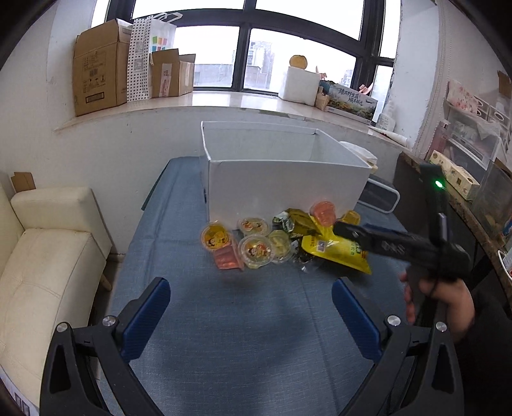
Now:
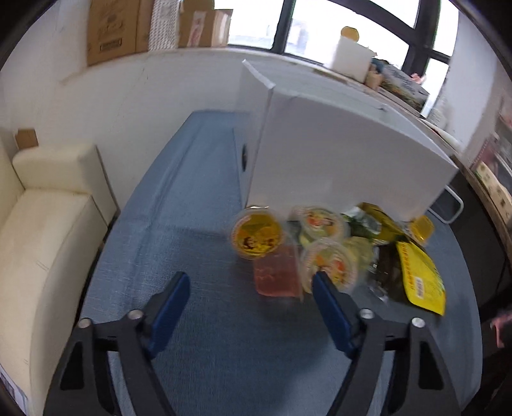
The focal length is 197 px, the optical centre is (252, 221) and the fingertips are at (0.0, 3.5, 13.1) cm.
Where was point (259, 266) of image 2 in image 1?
[217, 254]
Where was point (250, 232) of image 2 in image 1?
[211, 236]
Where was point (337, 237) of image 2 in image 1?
[262, 232]
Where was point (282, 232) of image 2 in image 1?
[229, 234]
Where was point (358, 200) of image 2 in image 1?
[286, 207]
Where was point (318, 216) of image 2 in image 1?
[251, 222]
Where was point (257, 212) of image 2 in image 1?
[213, 224]
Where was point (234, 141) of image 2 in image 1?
[201, 182]
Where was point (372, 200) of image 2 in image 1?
[297, 206]
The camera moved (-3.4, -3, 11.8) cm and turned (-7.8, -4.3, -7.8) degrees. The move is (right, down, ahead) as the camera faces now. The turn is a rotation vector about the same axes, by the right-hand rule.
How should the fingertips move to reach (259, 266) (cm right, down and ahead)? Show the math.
Match in image 1: (217, 254)
Lens distortion: small
Corrected for the turn = (217, 254) rotated by (7.8, 4.3, 7.8) degrees = (230, 223)
Shift in y = 223 - 266 = -43 px
Pixels from centre = 223 - 221 = 2 px
Depth = (focal length * move down - pixels from centre * move ahead) / shift = (197 * (-3) - 2 * 11.8) / (-43) = (-591 - 23.6) / (-43) = -614.6 / (-43) = 14.3 cm
Right of the camera = (x - centre x) * depth / focal length = (259 - 252) * 14.3 / 197 = 0.5 cm
Down from the camera = (y - centre y) * depth / focal length = (266 - 221) * 14.3 / 197 = 3.3 cm
From the fingertips = (right, down, depth) - fingertips = (0.5, 3.3, 14.3) - (0.0, 3.5, 13.1) = (0.5, -0.2, 1.2) cm
Between the fingers? maybe
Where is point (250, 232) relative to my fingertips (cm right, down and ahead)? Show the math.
Match in image 1: (211, 236)
Lens distortion: small
Corrected for the turn = (211, 236) rotated by (7.8, 4.3, 7.8) degrees = (226, 205)
Shift in y = 205 - 232 = -27 px
Pixels from centre = 205 - 221 = -16 px
Depth = (focal length * move down - pixels from centre * move ahead) / shift = (197 * (-3) - (-16) * 11.8) / (-27) = (-591 - (-188.8)) / (-27) = -402.2 / (-27) = 14.9 cm
Right of the camera = (x - centre x) * depth / focal length = (250 - 252) * 14.9 / 197 = -0.2 cm
Down from the camera = (y - centre y) * depth / focal length = (232 - 221) * 14.9 / 197 = 0.8 cm
From the fingertips = (right, down, depth) - fingertips = (-0.2, 0.8, 14.9) - (0.0, 3.5, 13.1) = (-0.2, -2.7, 1.8) cm
Between the fingers? no
